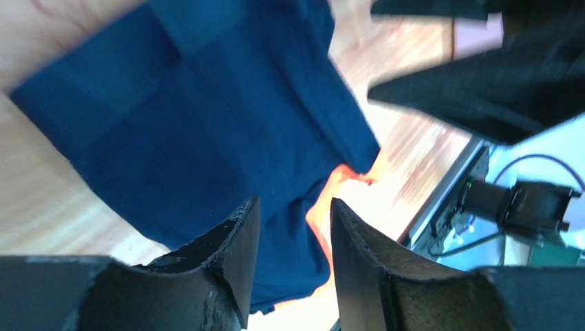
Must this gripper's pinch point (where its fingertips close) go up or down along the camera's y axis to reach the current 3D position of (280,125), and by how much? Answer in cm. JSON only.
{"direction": "up", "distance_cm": 4.7}

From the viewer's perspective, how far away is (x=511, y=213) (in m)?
0.430

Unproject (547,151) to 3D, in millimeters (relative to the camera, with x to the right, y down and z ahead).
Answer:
(547, -38, 646)

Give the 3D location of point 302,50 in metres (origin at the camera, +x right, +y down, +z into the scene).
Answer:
(0.003, -0.079, 0.199)

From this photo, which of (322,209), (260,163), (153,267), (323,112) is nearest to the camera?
(153,267)

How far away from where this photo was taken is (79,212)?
0.152 meters

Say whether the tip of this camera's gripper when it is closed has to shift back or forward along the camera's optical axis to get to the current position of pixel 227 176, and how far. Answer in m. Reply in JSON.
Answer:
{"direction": "forward", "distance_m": 0.028}

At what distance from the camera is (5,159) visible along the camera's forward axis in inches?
5.08

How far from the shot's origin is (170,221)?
157 millimetres

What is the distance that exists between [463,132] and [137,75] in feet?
0.565

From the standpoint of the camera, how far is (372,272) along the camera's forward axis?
0.219 ft

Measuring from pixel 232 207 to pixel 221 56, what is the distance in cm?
8.8

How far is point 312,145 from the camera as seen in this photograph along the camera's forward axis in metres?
0.231

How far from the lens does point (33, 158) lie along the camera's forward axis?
5.32 inches

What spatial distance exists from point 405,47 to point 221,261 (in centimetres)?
30.4

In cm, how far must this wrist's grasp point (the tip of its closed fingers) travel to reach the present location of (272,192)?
5.7

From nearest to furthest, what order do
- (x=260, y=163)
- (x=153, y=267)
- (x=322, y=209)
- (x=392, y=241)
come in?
(x=153, y=267) < (x=392, y=241) < (x=260, y=163) < (x=322, y=209)

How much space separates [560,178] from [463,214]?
30.6 cm

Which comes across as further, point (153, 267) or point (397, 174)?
point (397, 174)

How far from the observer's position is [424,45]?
1.073ft

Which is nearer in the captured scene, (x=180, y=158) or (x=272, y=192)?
(x=180, y=158)

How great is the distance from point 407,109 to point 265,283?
0.145 metres

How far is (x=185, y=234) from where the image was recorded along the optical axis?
6.35 inches

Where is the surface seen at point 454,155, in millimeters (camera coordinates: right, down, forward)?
(242, -20, 458)

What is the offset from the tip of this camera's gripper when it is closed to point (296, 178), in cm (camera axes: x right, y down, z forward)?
(0.1, -1.0, 7.8)

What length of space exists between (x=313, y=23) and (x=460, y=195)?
0.418 m
